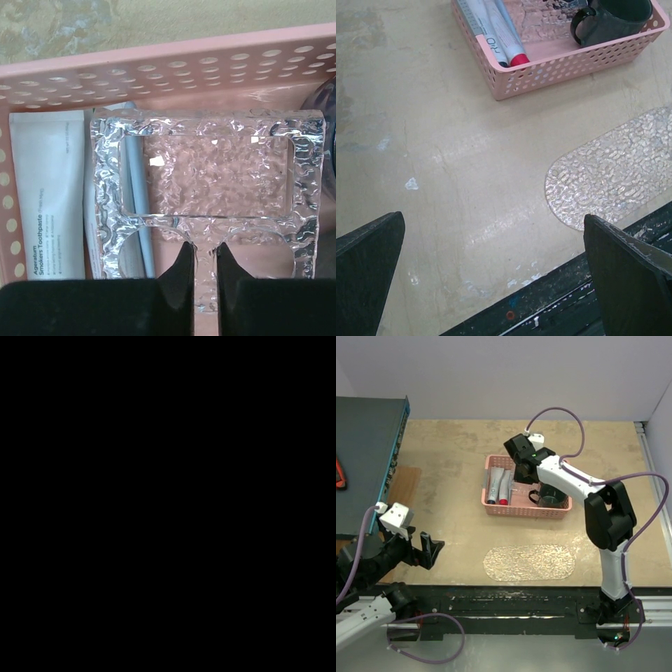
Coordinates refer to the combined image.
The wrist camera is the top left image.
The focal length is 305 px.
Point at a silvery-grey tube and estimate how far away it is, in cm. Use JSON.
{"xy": [46, 197], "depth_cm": 18.8}
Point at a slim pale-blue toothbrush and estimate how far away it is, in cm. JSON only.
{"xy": [146, 246], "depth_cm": 20.5}
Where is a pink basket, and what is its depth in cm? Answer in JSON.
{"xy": [190, 62], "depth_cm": 14.2}
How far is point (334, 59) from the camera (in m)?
0.161
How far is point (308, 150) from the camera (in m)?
0.127
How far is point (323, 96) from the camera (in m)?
0.161
